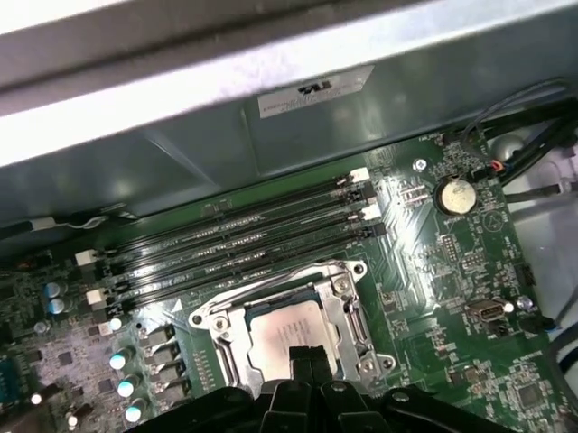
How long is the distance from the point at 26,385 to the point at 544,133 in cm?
33.5

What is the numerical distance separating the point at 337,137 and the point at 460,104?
0.061 meters

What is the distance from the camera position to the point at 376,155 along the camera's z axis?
0.677ft

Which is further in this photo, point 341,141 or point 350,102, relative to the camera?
point 341,141

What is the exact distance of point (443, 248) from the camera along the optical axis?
20.6 centimetres

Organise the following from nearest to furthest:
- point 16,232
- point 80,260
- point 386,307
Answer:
point 16,232 → point 80,260 → point 386,307

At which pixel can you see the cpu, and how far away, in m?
(288, 332), 0.192 m

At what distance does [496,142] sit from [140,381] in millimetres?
257

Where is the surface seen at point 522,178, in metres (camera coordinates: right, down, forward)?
(0.150, -0.027, 0.226)

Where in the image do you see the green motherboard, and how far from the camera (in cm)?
[452,270], 20.6 cm

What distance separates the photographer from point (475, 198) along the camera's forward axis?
20.2cm

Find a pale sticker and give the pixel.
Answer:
(313, 87)

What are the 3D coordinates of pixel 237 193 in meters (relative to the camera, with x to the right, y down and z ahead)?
(-0.028, -0.015, 0.201)

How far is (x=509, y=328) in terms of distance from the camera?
20.6 cm

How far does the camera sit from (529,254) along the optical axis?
22.2 cm

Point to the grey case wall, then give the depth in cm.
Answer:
[271,136], 12.4 cm

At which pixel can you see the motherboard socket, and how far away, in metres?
(217,320), 0.193 metres

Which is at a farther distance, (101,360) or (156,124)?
(101,360)

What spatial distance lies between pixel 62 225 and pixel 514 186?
256 mm

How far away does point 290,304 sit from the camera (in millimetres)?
194

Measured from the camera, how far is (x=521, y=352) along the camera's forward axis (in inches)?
8.11

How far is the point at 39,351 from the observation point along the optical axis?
0.634 ft
